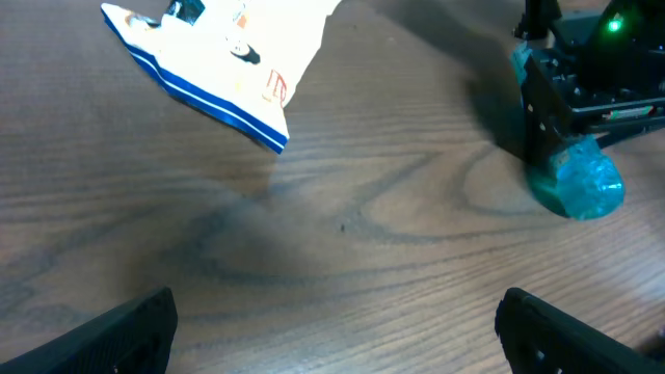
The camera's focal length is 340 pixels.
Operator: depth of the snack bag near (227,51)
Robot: Roughly 187 mm.
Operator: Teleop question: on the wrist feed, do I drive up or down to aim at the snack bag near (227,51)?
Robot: Up, toward the snack bag near (227,51).
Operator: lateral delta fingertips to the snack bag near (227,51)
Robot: 60 mm left to line up with the snack bag near (227,51).
